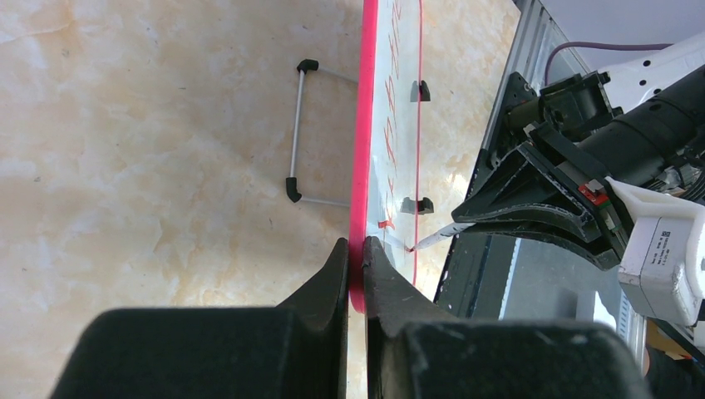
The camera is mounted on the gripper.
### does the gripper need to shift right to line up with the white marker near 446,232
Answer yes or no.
Yes

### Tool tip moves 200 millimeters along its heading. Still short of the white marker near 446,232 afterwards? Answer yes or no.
No

